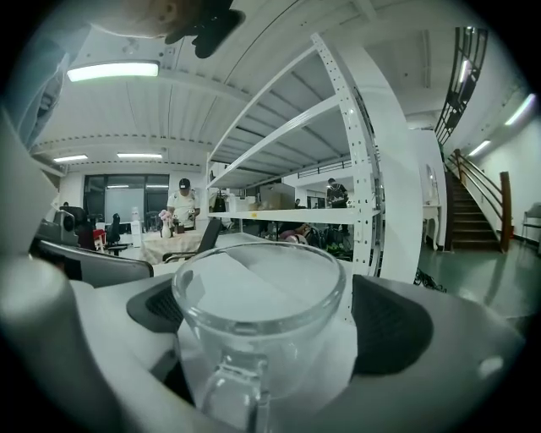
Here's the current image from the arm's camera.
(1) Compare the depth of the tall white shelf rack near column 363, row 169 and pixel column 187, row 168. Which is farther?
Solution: pixel column 187, row 168
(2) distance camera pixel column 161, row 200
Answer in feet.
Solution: 12.6 feet
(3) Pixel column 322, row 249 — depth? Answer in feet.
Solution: 5.8 feet
